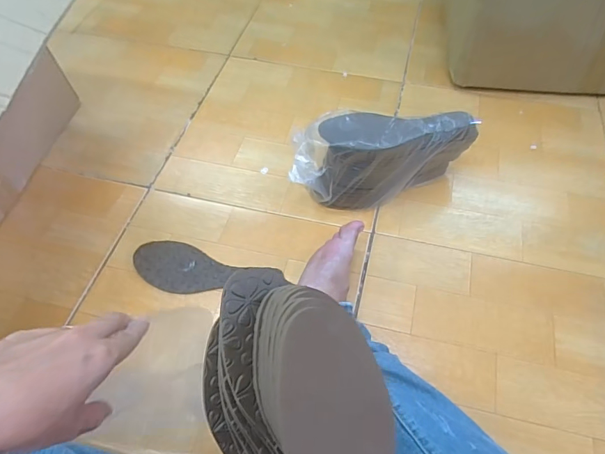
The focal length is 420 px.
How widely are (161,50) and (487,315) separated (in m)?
0.890

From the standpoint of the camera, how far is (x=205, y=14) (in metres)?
1.082

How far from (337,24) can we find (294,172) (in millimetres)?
600

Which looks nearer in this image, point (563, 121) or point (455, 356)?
point (455, 356)

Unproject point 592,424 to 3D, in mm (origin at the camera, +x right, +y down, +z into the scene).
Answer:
(373, 254, 520)

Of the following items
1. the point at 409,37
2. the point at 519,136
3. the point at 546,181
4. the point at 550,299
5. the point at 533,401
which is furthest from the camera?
the point at 409,37

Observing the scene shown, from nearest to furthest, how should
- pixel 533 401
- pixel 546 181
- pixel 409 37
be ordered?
pixel 533 401, pixel 546 181, pixel 409 37

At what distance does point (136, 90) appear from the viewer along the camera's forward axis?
90.6 centimetres

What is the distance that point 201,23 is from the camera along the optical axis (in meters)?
1.059

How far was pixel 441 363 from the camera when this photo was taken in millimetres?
570

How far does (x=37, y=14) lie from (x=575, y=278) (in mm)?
828

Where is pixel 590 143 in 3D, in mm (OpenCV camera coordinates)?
(556, -162, 784)

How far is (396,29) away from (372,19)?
0.069m

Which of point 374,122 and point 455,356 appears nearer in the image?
point 455,356

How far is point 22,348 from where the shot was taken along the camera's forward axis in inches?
11.17

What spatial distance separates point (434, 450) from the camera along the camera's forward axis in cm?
41.5

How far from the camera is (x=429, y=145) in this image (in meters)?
0.652

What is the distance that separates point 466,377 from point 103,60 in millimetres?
966

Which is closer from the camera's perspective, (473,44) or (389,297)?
(389,297)

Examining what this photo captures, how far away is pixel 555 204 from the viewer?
71.1 cm

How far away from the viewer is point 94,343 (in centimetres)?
30.9

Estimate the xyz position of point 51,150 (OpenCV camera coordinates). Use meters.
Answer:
(-0.471, -0.145, 0.817)

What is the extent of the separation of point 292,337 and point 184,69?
0.852 meters
